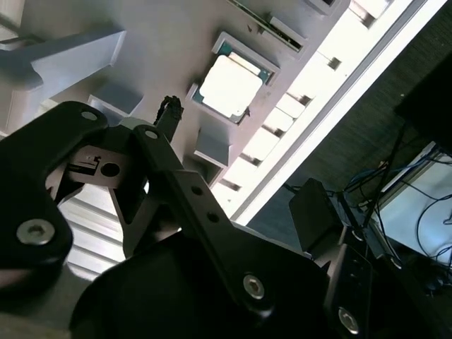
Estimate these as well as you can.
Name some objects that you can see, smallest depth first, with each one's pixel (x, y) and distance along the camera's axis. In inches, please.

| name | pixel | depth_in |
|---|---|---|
| grey plastic block | [116, 102] | 9.0 |
| grey plastic block | [208, 148] | 10.0 |

